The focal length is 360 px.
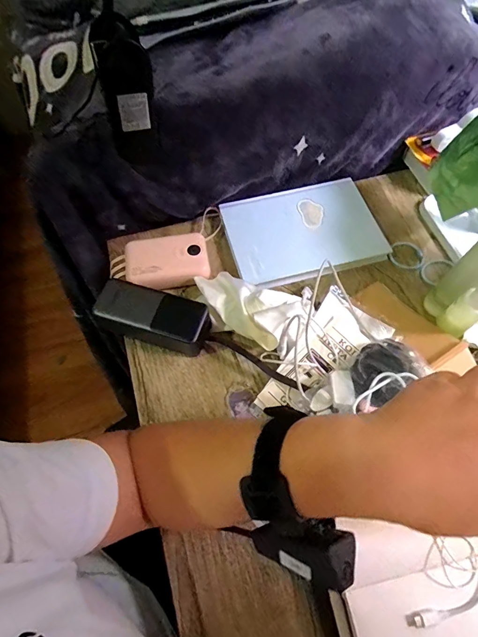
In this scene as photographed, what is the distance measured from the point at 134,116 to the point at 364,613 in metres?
0.523

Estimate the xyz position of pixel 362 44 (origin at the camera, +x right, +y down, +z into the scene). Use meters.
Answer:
(0.148, -0.331, 0.440)

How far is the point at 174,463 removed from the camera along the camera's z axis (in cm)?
28.7

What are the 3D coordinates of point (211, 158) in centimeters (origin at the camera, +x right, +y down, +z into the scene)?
(-3.7, -21.4, 48.6)

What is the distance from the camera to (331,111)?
1.515 feet

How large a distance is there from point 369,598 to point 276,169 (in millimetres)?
500

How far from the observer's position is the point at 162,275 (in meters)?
0.467

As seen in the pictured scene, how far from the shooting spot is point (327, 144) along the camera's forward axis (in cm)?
50.2

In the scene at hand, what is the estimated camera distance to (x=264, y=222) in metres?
0.514

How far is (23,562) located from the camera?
215 mm

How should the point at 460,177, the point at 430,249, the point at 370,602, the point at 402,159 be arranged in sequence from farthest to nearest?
the point at 402,159
the point at 430,249
the point at 460,177
the point at 370,602

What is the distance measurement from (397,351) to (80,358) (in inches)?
45.59

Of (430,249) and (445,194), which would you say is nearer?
(445,194)

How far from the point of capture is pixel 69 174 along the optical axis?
0.444 meters

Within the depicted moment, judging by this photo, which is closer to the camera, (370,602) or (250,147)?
(370,602)

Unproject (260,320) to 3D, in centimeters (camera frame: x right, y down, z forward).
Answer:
(2.4, 0.2, 40.9)

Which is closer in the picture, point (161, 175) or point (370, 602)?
point (370, 602)

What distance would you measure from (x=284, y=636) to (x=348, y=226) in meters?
0.476

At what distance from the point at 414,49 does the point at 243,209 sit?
28.2 cm

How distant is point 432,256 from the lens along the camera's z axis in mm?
519

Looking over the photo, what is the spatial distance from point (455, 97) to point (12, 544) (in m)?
0.703

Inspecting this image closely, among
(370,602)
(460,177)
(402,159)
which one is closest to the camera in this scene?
(370,602)

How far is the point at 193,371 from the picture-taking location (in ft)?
1.461
